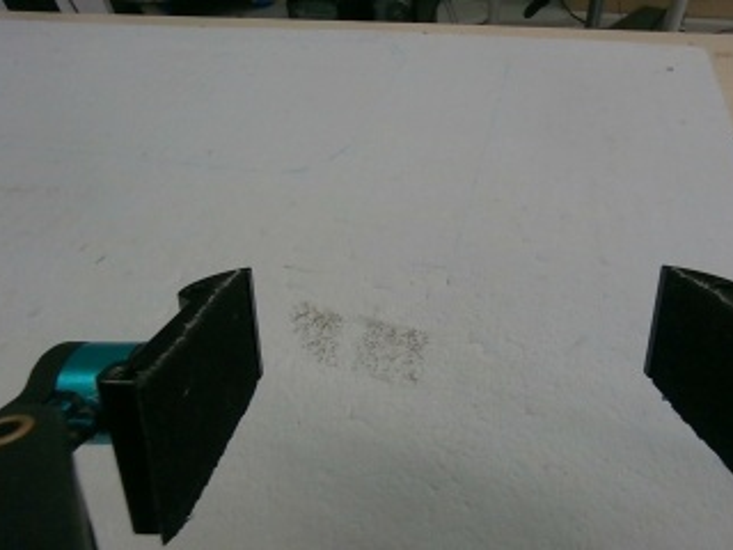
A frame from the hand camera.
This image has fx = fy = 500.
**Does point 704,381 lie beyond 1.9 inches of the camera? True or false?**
true

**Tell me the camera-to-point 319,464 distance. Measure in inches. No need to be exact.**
6

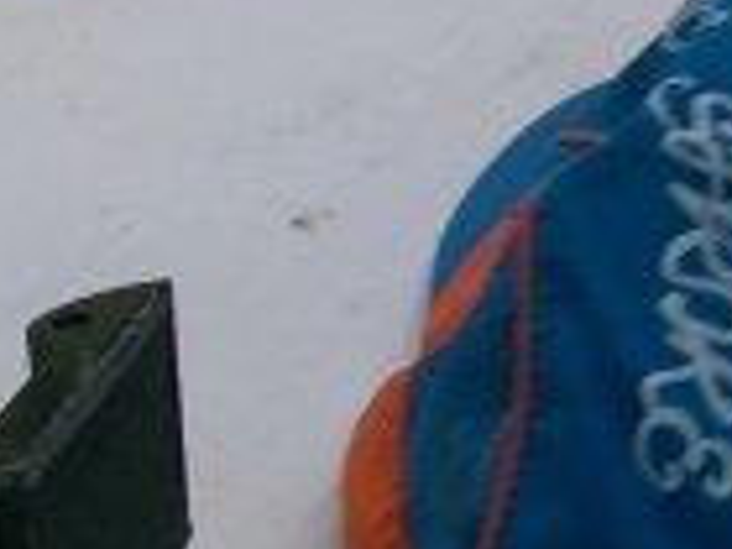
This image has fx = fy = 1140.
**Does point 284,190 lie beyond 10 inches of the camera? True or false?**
true

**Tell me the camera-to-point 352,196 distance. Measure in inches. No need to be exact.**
13

